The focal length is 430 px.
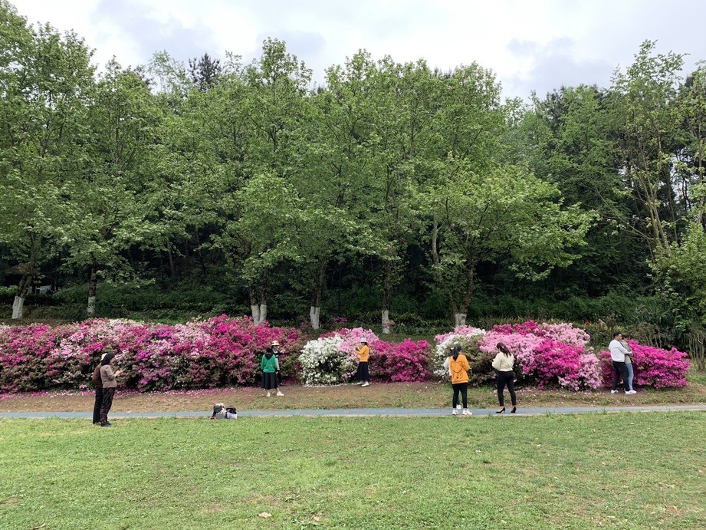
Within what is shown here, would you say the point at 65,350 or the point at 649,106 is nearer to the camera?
the point at 65,350

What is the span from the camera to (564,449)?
7.03 metres

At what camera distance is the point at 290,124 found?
20.4 metres

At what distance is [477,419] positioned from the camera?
364 inches

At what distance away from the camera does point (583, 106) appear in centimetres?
2699

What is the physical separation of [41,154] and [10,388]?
13.0m

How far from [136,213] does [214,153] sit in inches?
196

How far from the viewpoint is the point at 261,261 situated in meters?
18.2

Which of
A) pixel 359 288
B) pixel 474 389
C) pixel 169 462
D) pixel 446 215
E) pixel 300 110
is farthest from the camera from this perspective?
pixel 359 288

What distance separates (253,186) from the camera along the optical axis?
1707cm

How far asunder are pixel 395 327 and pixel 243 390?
39.3 ft

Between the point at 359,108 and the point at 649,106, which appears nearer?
the point at 359,108

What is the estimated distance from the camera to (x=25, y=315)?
2352 centimetres

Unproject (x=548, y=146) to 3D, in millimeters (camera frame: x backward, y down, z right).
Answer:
(-30255, -8171, 13523)

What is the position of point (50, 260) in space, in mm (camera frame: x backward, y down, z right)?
(-31497, -337, -22020)

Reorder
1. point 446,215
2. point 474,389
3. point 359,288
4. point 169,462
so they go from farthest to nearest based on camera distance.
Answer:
point 359,288 > point 446,215 > point 474,389 > point 169,462

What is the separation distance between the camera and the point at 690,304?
18.5m

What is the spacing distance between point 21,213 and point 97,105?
671 cm

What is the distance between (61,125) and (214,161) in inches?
316

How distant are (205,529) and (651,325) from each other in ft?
66.8

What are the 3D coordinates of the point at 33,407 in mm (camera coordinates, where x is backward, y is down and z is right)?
(-11905, 3939, -8836)

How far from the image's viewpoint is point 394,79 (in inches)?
796

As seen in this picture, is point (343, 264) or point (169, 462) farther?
point (343, 264)
